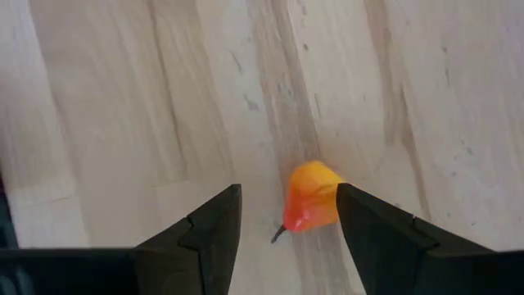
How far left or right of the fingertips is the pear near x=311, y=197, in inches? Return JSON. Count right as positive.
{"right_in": 0.4}
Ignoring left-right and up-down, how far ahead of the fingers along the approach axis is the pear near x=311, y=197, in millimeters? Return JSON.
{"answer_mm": 8}
